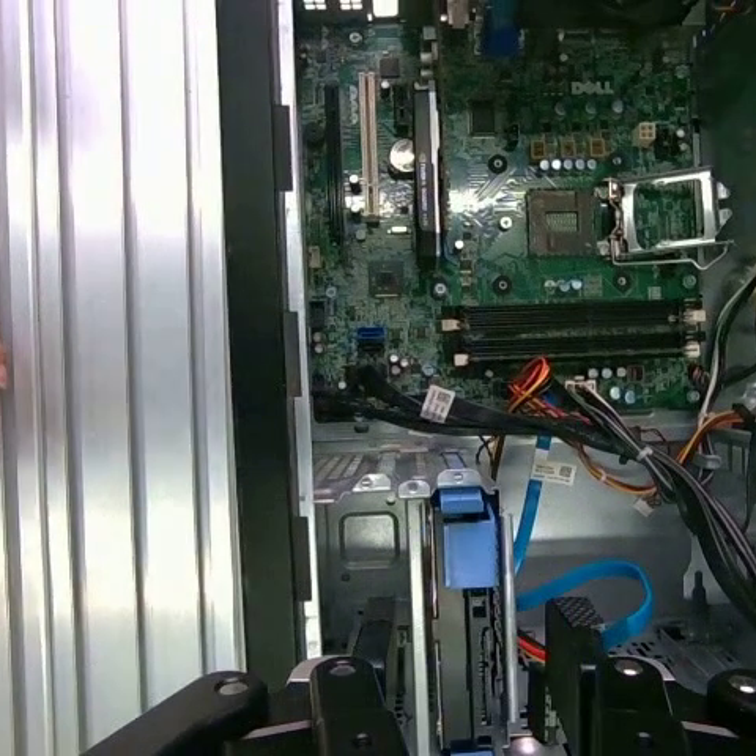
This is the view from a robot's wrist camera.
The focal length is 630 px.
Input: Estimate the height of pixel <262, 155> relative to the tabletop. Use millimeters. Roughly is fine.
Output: 176 mm
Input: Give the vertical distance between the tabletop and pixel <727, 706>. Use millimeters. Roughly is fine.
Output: 296 mm
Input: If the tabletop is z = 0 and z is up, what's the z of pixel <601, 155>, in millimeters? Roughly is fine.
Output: 21 mm
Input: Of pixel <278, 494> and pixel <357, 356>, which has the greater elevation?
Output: pixel <278, 494>
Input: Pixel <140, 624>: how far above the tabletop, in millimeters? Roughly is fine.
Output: 0 mm
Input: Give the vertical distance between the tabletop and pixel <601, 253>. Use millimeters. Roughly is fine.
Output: 15 mm
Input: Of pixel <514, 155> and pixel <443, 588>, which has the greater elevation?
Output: pixel <443, 588>
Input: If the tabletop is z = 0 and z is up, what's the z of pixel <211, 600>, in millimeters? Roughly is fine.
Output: 0 mm
